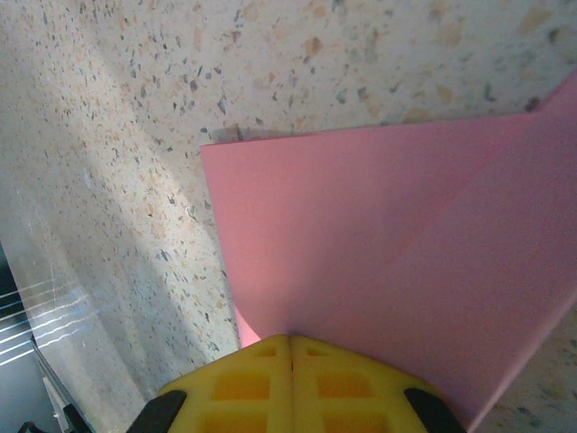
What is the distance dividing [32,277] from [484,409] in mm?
467

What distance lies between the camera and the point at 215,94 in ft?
0.287

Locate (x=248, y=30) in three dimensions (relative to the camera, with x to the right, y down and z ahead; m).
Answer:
(-0.009, -0.040, 0.074)

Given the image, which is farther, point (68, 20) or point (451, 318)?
point (68, 20)

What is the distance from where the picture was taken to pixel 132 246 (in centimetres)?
15.4

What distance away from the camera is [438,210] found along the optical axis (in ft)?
0.188

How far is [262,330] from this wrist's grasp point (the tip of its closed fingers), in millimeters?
12

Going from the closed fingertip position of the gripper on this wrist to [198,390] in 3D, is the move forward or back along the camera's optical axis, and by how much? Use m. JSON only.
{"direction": "back", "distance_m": 0.029}

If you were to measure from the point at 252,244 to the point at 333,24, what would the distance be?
2.13 inches

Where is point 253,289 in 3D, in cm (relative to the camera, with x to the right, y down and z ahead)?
(-1.0, 1.9, 9.7)

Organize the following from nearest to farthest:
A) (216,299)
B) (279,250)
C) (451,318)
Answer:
(451,318) → (279,250) → (216,299)

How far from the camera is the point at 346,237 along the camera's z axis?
0.071 m

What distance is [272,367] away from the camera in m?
0.072

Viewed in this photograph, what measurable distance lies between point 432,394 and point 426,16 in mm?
61

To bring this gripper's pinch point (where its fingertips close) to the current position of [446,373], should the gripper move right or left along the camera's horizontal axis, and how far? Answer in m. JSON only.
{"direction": "right", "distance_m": 0.027}

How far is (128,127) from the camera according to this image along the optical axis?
125mm

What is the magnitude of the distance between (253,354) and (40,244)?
31.0 centimetres

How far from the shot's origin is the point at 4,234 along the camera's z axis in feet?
1.509

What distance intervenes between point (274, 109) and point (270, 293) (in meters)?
0.047

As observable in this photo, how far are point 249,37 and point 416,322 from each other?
0.067 metres

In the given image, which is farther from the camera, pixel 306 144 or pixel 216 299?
pixel 216 299

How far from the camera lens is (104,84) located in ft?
0.424

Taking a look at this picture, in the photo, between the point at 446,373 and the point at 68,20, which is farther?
the point at 68,20

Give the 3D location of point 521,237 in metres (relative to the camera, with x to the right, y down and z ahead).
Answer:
(0.033, 0.003, 0.050)

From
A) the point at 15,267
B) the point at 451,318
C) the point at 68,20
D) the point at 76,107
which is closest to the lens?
the point at 451,318

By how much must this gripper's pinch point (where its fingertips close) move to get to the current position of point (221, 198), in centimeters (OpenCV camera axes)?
(-2.0, -4.1, 0.3)

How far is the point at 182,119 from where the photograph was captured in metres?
0.100
